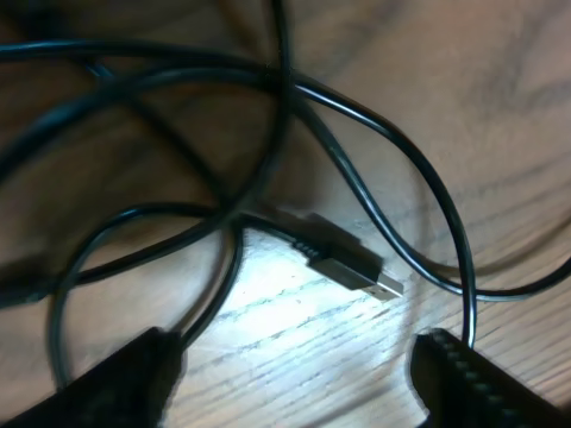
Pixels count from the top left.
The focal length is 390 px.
Of the point at (94, 234) and the point at (538, 386), the one with the larger depth is the point at (538, 386).
Measured from the camera, the point at (544, 44) is 12.7 centimetres away.
The photo places the point at (108, 106) at a depth of 11.4 centimetres.
